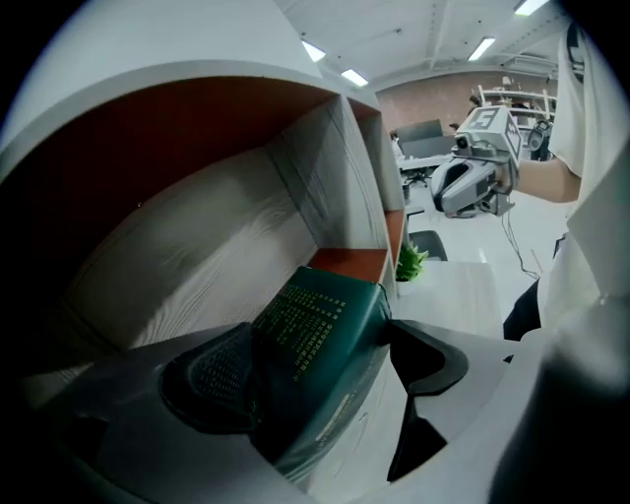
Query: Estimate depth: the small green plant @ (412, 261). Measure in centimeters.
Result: 42.4 cm
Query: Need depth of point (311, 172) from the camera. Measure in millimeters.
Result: 193 mm
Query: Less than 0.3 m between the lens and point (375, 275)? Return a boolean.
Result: True
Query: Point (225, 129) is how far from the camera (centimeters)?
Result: 8.9 cm
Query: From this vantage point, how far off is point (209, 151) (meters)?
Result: 0.108 m
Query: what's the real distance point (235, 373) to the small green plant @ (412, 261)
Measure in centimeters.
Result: 50.2 cm
